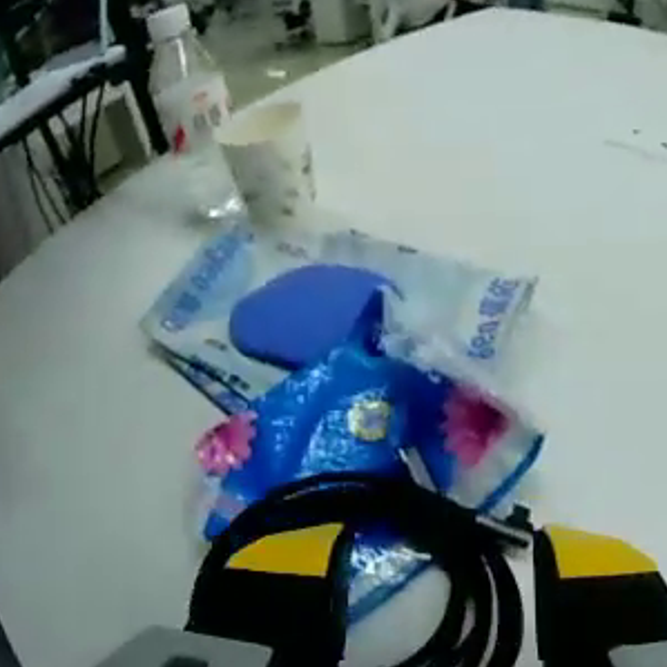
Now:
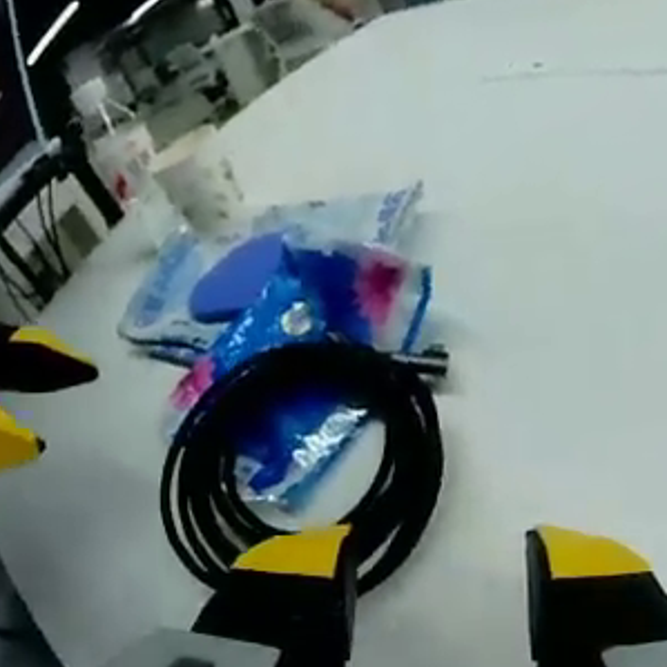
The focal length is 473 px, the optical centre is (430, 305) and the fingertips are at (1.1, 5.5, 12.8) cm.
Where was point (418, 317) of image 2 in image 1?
[514, 477]
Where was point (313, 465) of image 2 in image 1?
[365, 595]
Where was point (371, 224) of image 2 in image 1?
[471, 313]
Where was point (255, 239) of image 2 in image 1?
[324, 267]
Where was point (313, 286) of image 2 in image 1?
[400, 399]
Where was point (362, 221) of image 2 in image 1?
[460, 303]
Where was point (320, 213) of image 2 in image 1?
[408, 262]
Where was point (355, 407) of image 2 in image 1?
[418, 550]
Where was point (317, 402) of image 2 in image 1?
[377, 536]
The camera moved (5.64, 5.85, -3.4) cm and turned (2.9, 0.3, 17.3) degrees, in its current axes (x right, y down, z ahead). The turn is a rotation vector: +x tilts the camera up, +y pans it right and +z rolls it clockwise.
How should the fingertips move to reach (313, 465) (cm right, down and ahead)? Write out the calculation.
In image 1: (365, 595)
Lens distortion: too large to triangulate
Estimated depth ≈ 18.3 cm
Right of the camera ≈ -4.8 cm
Down from the camera ≈ 6.6 cm
From the fingertips = (right, down, depth) − fingertips = (-4.8, 6.6, 18.3) − (1.1, 5.5, 12.8) = (-5.9, 1.1, 5.5) cm
Between the fingers? no
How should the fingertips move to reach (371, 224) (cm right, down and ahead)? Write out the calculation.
In image 1: (471, 313)
Lens distortion: small
Without the rotation = (471, 313) rotated by (-2.9, -0.3, -17.3) degrees = (473, 324)
Disparity in x = 473 − 371 = 102 px
Pixels from centre = 473 − 430 = 43 px
Depth = (focal length × move right − pixels from centre × move ahead) / disparity = (473 × 5.64 − 43 × (-3.4)) / 102 = (2667.72 − (-146.2)) / 102 = 2813.92 / 102 = 27.6 cm
Right of the camera = (x − centre x) × depth / focal length = (371 − 430) × 27.6 / 473 = -3.4 cm
Down from the camera = (y − centre y) × depth / focal length = (224 − 305) × 27.6 / 473 = -4.7 cm
From the fingertips = (right, down, depth) − fingertips = (-3.4, -4.7, 27.6) − (1.1, 5.5, 12.8) = (-4.5, -10.2, 14.8) cm
Between the fingers? no
